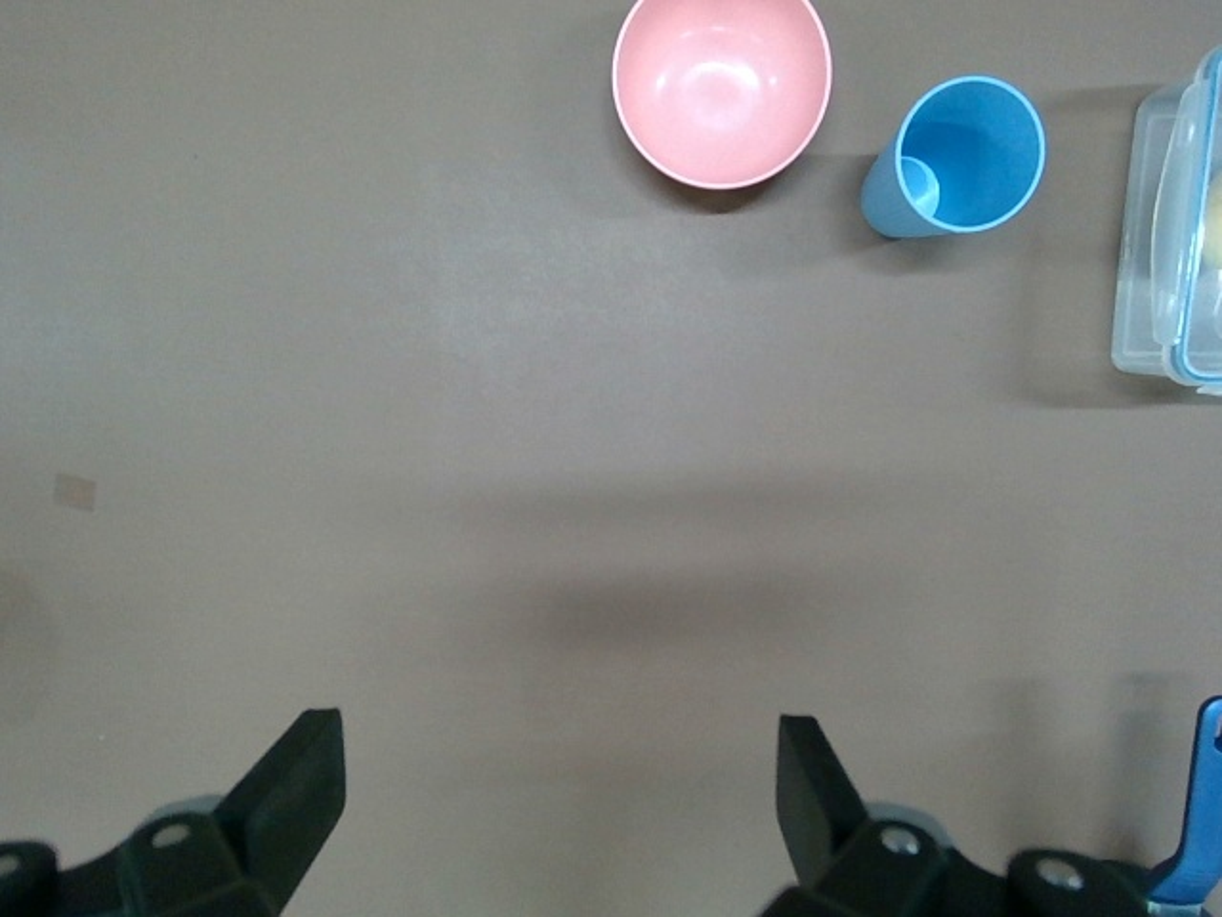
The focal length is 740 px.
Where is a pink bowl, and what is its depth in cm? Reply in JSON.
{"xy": [718, 81], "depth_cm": 49.2}
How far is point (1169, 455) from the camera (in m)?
0.53
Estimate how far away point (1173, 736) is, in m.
0.56
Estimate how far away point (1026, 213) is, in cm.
51.2
